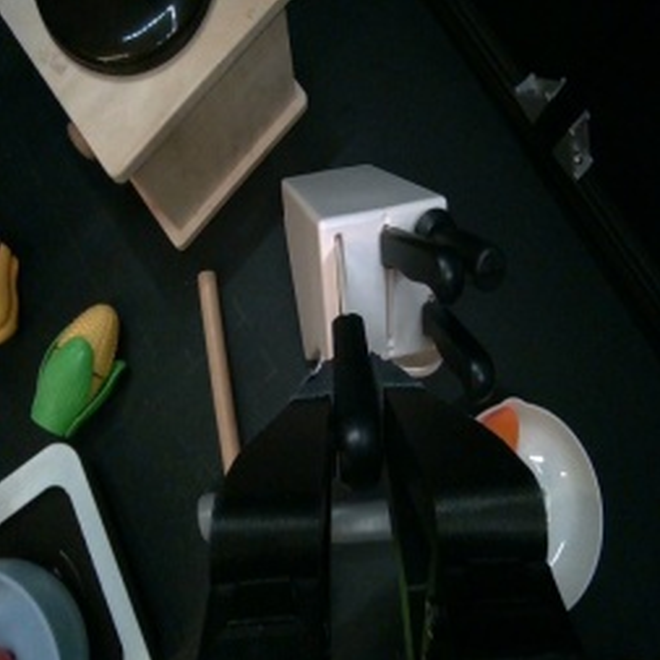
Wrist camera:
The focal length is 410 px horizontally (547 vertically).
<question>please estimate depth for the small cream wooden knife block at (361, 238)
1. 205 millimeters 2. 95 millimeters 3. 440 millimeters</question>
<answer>1</answer>
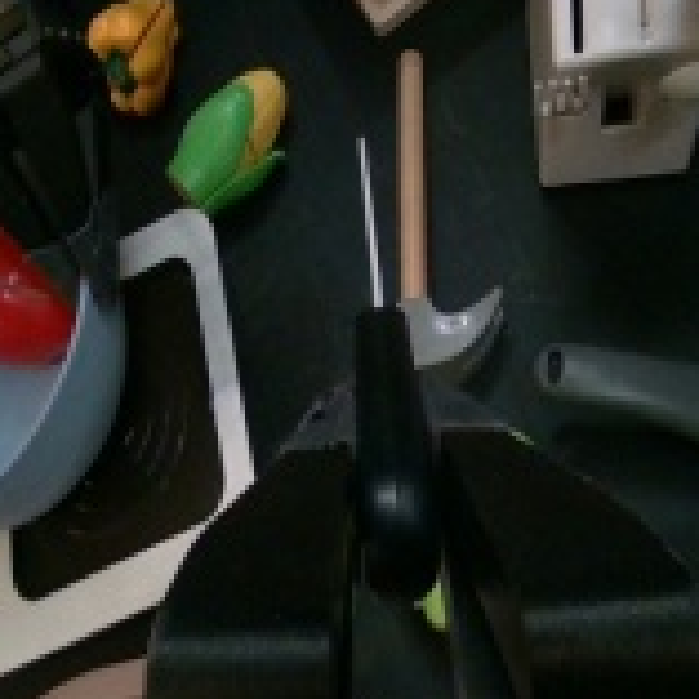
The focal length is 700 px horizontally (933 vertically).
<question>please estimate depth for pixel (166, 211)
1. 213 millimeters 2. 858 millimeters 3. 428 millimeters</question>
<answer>3</answer>
